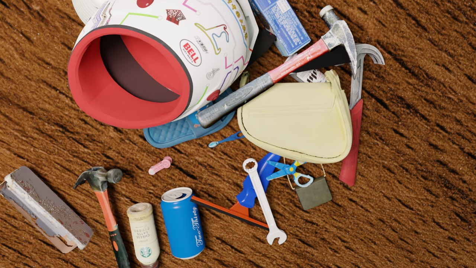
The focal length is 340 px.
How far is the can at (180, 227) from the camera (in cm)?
76.9
